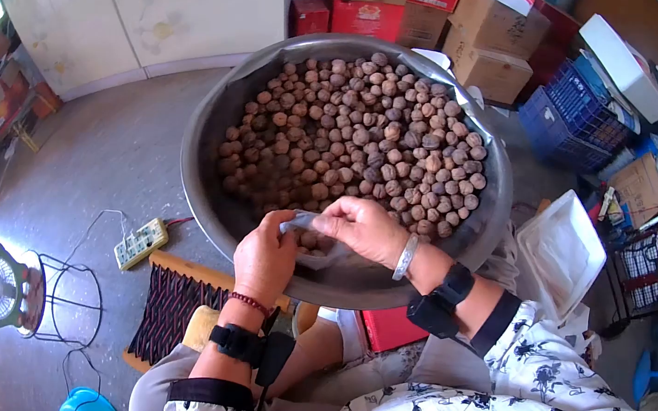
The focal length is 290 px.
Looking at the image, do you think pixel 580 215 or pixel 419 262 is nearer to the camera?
pixel 419 262

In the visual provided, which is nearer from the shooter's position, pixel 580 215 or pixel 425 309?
pixel 425 309

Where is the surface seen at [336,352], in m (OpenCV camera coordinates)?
(0.014, 0.284, 0.502)

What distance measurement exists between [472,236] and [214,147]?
1.858ft

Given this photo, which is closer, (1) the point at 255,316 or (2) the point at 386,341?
(1) the point at 255,316

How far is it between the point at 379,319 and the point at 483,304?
0.251 metres

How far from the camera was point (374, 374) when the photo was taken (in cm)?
45.6

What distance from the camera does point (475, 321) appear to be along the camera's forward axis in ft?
0.993

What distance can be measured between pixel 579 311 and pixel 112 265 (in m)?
1.557

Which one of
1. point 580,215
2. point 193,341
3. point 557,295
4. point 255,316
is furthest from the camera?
point 580,215

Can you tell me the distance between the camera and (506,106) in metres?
1.303

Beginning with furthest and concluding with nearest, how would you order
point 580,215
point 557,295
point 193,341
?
point 580,215 → point 557,295 → point 193,341

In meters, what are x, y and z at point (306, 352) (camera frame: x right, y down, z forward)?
(-0.044, 0.275, 0.485)

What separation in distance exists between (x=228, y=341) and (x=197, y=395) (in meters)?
0.076

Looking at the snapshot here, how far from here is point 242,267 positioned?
338mm

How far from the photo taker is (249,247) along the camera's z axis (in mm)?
340

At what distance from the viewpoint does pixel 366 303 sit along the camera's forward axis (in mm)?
385

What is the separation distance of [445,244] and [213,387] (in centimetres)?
49.9

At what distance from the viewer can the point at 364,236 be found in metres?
0.337

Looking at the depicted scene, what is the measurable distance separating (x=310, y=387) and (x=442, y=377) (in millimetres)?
248

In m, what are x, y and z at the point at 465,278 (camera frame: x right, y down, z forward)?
(0.165, 0.085, 0.309)

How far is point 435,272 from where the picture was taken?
31.3cm

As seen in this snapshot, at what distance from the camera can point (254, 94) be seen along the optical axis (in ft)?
2.138
